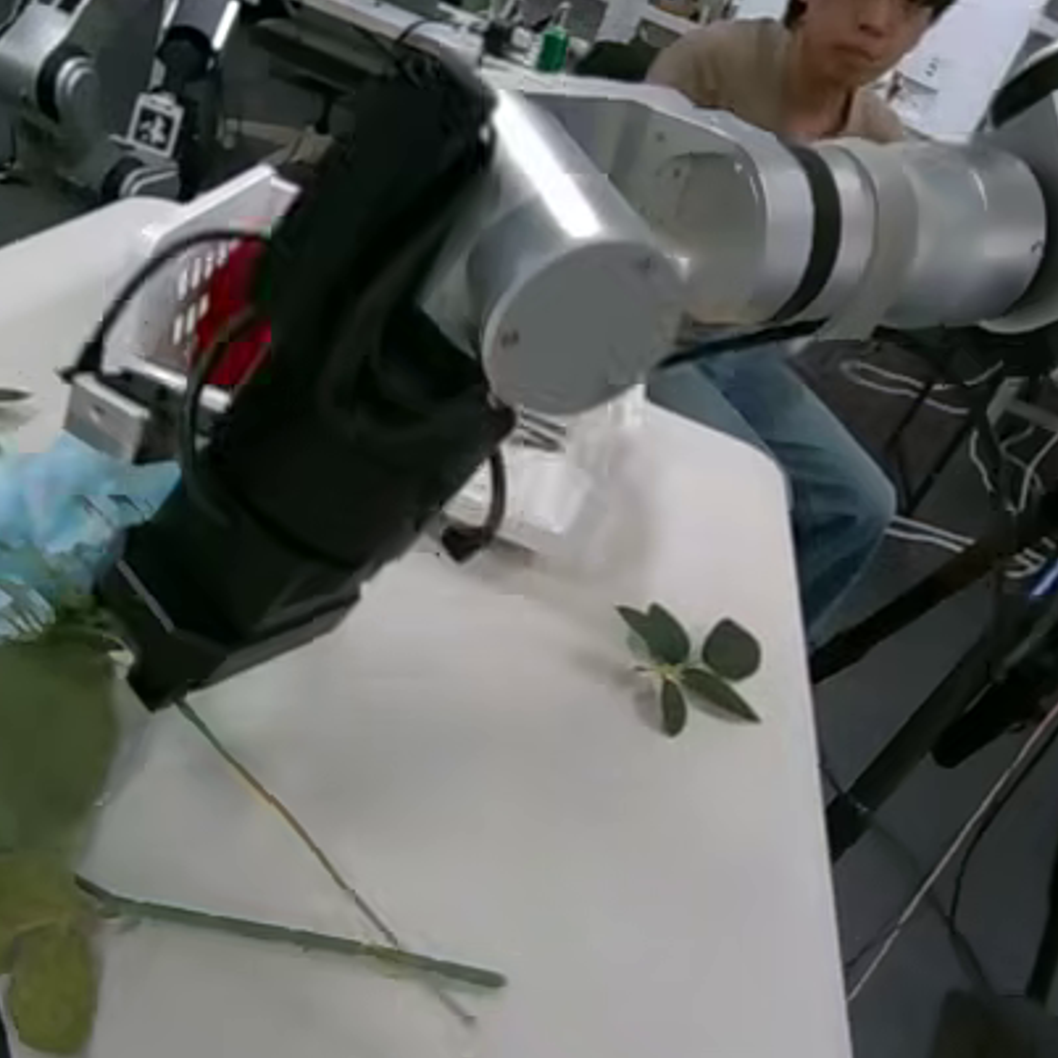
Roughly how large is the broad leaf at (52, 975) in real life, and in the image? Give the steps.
Actual size ≈ 4.3 cm
Endpoints: (52, 930), (52, 1051)
Size in the image = 1051 - 930 = 121 px
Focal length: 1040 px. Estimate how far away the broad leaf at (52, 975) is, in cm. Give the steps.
Distance = focal length · actual size / size in the image = 1040 · 4.3 / 121 = 37.0 cm
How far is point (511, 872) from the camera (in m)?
0.511
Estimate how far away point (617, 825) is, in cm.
56.2
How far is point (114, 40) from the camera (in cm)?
202.9
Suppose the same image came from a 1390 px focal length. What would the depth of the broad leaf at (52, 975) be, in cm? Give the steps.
Distance = focal length · actual size / size in the image = 1390 · 4.3 / 121 = 49.4 cm
